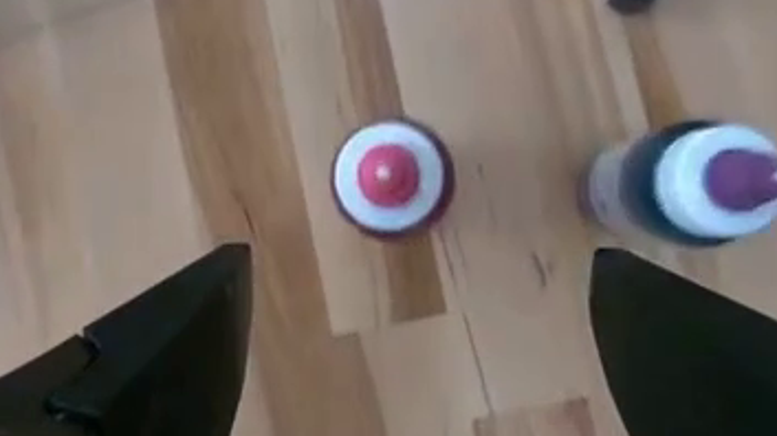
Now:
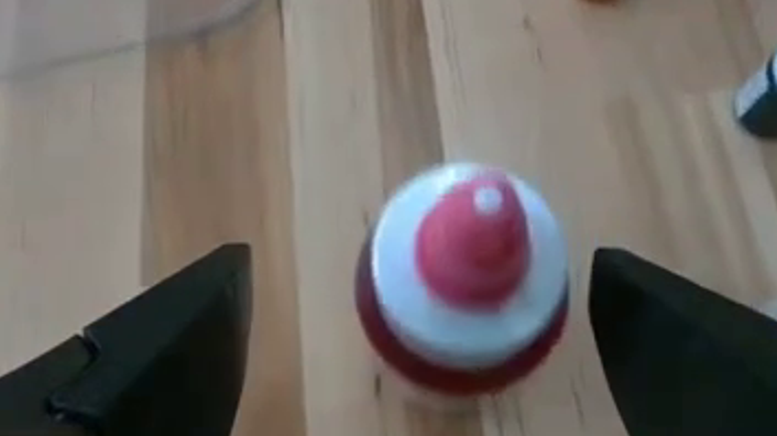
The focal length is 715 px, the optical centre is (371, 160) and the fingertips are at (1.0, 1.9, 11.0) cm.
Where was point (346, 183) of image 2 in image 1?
[321, 77]
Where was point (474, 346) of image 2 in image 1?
[396, 221]
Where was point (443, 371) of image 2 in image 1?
[382, 232]
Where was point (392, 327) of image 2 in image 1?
[350, 215]
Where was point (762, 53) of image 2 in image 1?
out of view
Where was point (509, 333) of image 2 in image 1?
[415, 212]
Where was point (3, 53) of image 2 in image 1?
[41, 6]
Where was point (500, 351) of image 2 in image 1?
[413, 219]
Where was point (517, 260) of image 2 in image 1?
[415, 187]
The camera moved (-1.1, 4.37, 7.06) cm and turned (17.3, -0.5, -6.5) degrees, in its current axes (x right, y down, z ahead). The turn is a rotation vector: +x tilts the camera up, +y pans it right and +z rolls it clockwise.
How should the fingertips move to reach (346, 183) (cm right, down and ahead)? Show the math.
Match in image 1: (321, 77)
Lens distortion: small
Without the rotation = (321, 77) rotated by (-17.3, 0.5, 6.5) degrees = (324, 289)
Shift in y = 289 - 183 = 106 px
Pixels from centre = 289 - 160 = 129 px
Depth = (focal length × move down - pixels from centre × move ahead) / shift = (715 × 4.37 - 129 × 7.06) / 106 = (3124.55 - 910.74) / 106 = 2213.81 / 106 = 20.9 cm
Right of the camera = (x - centre x) × depth / focal length = (346 - 371) × 20.9 / 715 = -0.7 cm
Down from the camera = (y - centre y) × depth / focal length = (183 - 160) × 20.9 / 715 = 0.7 cm
Offset = (right, down, depth) - fingertips = (-0.7, 0.7, 20.9) - (1.0, 1.9, 11.0) = (-1.7, -1.2, 9.9) cm
Between the fingers? no
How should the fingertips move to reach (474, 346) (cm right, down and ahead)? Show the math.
Match in image 1: (396, 221)
Lens distortion: small
Without the rotation = (396, 221) rotated by (-17.3, 0.5, 6.5) degrees = (384, 454)
Shift in y = 454 - 346 = 108 px
Pixels from centre = 454 - 160 = 294 px
Depth = (focal length × move down - pixels from centre × move ahead) / shift = (715 × 4.37 - 294 × 7.06) / 108 = (3124.55 - 2075.64) / 108 = 1048.91 / 108 = 9.7 cm
Right of the camera = (x - centre x) × depth / focal length = (474 - 371) × 9.7 / 715 = 1.4 cm
Down from the camera = (y - centre y) × depth / focal length = (346 - 160) × 9.7 / 715 = 2.5 cm
Offset = (right, down, depth) - fingertips = (1.4, 2.5, 9.7) - (1.0, 1.9, 11.0) = (0.4, 0.6, -1.3) cm
Between the fingers? yes
